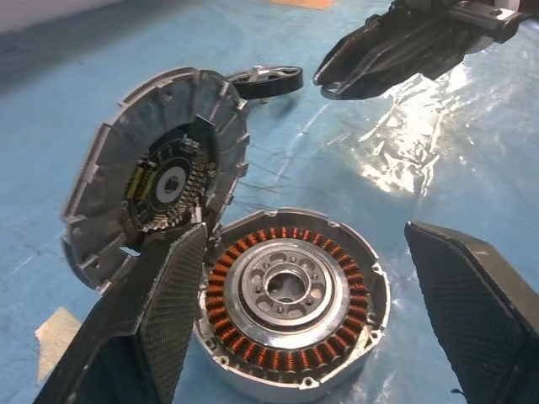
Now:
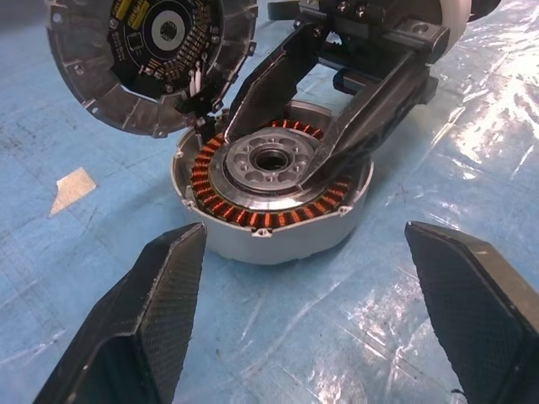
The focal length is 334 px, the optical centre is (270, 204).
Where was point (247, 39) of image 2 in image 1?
[240, 163]
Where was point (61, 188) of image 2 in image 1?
[42, 339]
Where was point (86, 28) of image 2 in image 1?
[101, 223]
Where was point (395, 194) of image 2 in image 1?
[394, 278]
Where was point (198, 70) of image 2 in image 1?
[197, 205]
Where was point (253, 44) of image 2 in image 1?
[246, 165]
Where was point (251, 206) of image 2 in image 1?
[284, 346]
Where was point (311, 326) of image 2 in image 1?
out of view
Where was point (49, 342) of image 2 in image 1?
out of view
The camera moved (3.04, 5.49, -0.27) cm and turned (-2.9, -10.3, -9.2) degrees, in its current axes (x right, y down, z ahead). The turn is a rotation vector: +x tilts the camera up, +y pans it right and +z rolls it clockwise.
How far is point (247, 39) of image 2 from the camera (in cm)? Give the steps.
Match in image 1: (240, 163)
Lens distortion: small
Without the rotation = (240, 163) rotated by (2.9, 10.3, 9.2) degrees = (308, 146)
Shift in y = 146 - 39 = 107 px
Pixels from centre = 146 - 204 = -58 px
Depth = (focal length * move down - pixels from centre * move ahead) / shift = (334 * 5.49 - (-58) * (-0.27)) / 107 = (1833.66 - 15.66) / 107 = 1818 / 107 = 17.0 cm
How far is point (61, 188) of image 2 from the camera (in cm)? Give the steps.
Match in image 1: (42, 339)
Lens distortion: small
Without the rotation = (42, 339) rotated by (2.9, 10.3, 9.2) degrees = (109, 278)
Shift in y = 278 - 188 = 90 px
Pixels from centre = 278 - 204 = 74 px
Depth = (focal length * move down - pixels from centre * move ahead) / shift = (334 * 5.49 - 74 * (-0.27)) / 90 = (1833.66 - (-19.98)) / 90 = 1853.64 / 90 = 20.6 cm
